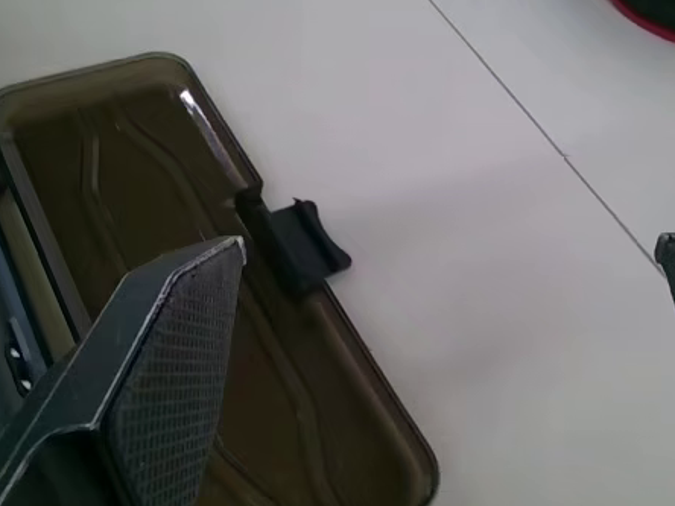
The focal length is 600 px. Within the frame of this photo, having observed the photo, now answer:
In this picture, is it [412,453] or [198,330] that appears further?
[412,453]

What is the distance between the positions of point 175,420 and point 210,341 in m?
0.016

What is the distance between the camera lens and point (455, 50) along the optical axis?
342 millimetres

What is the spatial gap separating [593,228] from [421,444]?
15.1 cm

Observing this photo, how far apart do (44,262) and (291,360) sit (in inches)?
3.67

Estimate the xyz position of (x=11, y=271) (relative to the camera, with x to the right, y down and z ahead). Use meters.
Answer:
(-0.111, 0.006, 0.209)

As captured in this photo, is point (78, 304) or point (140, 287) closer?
point (140, 287)

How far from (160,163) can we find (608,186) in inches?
8.65

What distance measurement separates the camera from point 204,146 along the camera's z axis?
0.249 m

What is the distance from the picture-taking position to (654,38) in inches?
15.08

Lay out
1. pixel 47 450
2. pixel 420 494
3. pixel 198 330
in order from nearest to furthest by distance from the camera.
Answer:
pixel 47 450 < pixel 198 330 < pixel 420 494

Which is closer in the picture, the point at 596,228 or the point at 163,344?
the point at 163,344

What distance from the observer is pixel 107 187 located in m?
0.232

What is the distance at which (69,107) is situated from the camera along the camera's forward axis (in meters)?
0.246

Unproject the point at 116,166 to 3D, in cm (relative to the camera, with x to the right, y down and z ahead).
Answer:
(-8.7, -3.4, 23.7)

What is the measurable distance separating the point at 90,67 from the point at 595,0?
326 mm

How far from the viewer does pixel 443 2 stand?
1.177 ft

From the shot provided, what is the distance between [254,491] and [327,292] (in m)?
0.073

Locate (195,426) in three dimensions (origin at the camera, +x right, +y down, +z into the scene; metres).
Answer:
(-0.019, 0.023, 0.080)

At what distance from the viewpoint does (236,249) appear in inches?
3.99

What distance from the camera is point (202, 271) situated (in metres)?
0.085

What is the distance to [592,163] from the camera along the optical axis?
1.009 feet

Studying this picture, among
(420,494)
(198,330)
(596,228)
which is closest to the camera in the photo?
(198,330)
